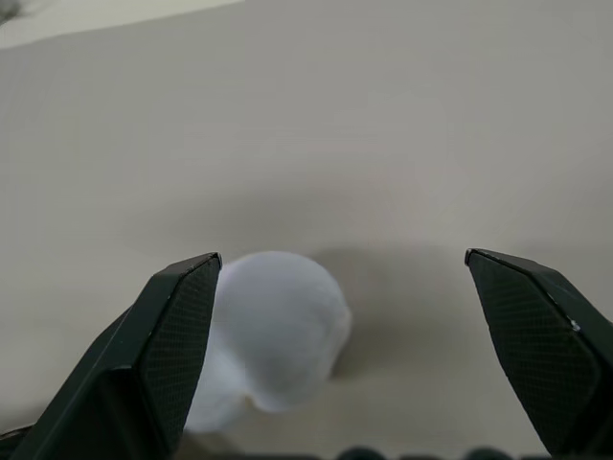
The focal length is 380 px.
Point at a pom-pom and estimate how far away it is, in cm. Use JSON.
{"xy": [272, 331], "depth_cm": 10.4}
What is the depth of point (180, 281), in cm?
7.7
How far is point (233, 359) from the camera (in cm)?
10.5
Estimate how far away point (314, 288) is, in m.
0.111
